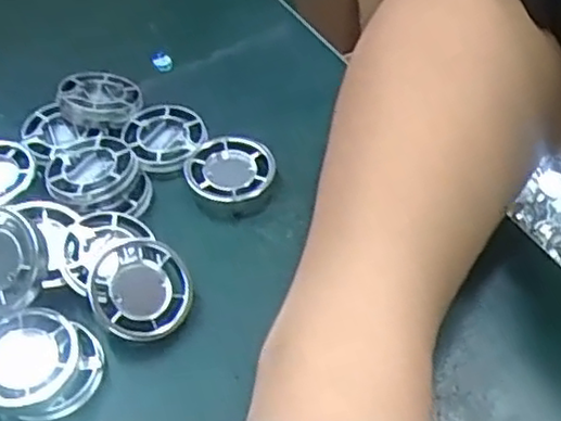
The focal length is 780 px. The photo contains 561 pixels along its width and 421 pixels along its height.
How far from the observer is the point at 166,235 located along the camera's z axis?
1.055ft

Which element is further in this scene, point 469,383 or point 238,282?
point 238,282

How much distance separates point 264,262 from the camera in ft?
1.062

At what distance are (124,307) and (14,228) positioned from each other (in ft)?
0.161

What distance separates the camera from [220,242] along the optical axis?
1.072 feet

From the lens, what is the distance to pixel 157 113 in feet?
1.201

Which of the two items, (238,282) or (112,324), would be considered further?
(238,282)

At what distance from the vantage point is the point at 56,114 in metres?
0.366

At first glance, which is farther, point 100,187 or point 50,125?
point 50,125

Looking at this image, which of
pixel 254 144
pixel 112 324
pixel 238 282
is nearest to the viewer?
pixel 112 324

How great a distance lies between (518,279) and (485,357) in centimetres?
4.0

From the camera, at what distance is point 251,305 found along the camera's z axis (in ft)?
1.013

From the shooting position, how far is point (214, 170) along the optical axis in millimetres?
340

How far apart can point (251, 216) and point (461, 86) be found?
0.333 ft

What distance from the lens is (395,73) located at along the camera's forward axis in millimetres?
299

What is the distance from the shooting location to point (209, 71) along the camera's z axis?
394mm

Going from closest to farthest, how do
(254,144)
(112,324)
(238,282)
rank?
(112,324) < (238,282) < (254,144)

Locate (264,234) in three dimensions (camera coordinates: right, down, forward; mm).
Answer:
(-7, 10, 331)

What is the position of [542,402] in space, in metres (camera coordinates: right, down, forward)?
(0.093, 0.068, 0.280)

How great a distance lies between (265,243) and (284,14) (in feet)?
0.552

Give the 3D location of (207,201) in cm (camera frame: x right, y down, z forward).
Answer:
(-3.1, -0.4, 33.0)

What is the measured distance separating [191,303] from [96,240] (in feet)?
0.154

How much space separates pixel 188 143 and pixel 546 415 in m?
0.187
